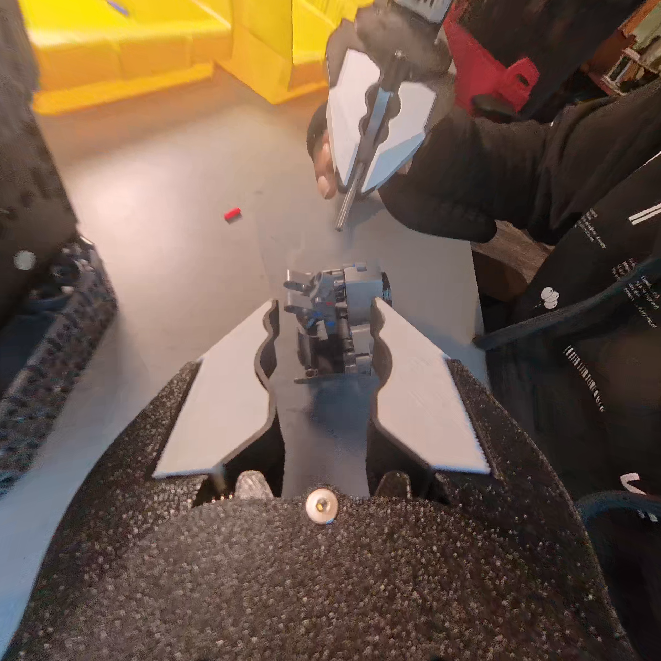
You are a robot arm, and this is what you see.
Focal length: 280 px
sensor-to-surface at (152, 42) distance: 222 millimeters
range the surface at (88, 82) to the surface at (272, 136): 158 millimeters
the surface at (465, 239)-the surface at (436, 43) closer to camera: The surface at (436, 43)
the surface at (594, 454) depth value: 180 millimeters
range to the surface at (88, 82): 202 millimeters
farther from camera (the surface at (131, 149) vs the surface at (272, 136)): The surface at (272, 136)
